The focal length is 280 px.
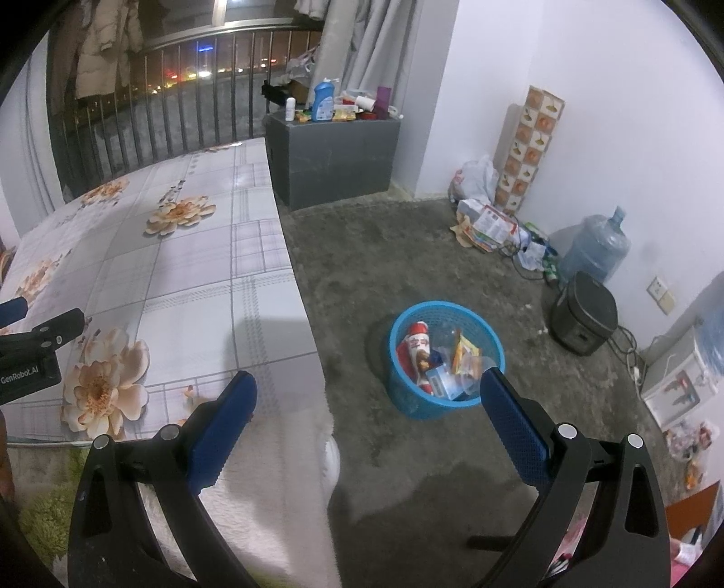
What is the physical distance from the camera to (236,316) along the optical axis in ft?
0.586

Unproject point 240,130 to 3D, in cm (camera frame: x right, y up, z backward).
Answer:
(-110.7, 144.0, -188.7)

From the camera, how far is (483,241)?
3.705ft

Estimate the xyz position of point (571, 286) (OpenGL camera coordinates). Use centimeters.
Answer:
(73.1, 4.1, -81.3)

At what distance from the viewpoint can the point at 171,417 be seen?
4.78 inches

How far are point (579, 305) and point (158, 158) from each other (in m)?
2.936

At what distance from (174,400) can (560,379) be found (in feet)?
3.231

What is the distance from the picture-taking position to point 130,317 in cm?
15.9

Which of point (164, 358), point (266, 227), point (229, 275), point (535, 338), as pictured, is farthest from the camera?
point (535, 338)

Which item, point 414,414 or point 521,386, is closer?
point 414,414

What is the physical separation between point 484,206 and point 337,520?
137.2 cm

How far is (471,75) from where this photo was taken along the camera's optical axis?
36.88 inches

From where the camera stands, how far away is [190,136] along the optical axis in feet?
5.561

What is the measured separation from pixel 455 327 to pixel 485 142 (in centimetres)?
120.6

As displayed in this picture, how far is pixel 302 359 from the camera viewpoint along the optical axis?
0.166 m

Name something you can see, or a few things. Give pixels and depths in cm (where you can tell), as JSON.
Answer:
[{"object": "blue box", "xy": [441, 382], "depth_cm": 49.0}, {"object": "fluffy cover", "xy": [272, 489], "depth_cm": 12.5}, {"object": "water jug", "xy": [594, 249]}, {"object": "blue plastic basket", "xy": [409, 398], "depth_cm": 50.8}, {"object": "yellow packet", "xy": [465, 353], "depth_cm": 53.7}, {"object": "dark cooker", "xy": [584, 314], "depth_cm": 71.7}]

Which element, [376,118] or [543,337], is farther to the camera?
[376,118]

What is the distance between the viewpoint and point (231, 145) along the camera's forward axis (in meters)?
0.421
